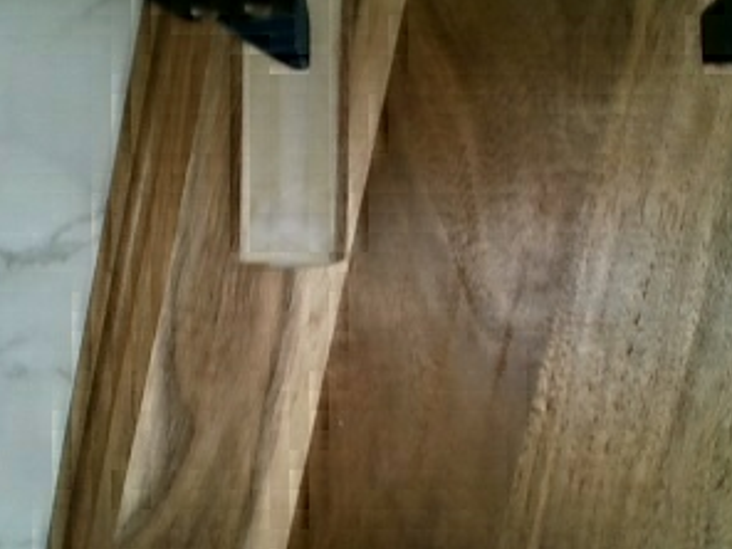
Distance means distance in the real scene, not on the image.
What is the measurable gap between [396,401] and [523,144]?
0.326 ft

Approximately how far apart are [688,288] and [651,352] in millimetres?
25

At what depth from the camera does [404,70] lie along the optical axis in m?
0.259

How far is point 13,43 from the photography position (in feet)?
0.952

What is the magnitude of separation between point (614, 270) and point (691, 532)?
0.305ft

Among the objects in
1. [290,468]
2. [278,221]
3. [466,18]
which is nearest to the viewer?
[278,221]

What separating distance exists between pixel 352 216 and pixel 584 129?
83 millimetres

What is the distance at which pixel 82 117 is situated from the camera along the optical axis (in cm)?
28.9

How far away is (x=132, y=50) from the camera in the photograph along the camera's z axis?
0.928 ft

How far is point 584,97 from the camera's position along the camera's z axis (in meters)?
0.255

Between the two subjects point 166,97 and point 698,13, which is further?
point 166,97

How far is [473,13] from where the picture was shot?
0.255 meters

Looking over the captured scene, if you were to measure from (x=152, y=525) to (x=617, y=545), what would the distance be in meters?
0.168

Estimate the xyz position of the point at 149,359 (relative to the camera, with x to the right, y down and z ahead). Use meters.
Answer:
(-0.080, 0.032, 0.281)

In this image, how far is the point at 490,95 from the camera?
257 millimetres

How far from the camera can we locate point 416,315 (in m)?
0.267

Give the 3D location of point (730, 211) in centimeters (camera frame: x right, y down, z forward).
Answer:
(12.0, -2.1, 25.3)

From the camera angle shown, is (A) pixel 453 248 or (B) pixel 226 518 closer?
(A) pixel 453 248

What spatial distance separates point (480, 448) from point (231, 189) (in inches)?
5.02

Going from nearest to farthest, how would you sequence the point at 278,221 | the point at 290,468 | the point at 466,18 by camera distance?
the point at 278,221, the point at 466,18, the point at 290,468

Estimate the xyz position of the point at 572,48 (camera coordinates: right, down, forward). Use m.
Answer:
(0.068, -0.075, 0.253)

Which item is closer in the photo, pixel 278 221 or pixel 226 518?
pixel 278 221

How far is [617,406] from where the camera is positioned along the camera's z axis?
0.863 ft
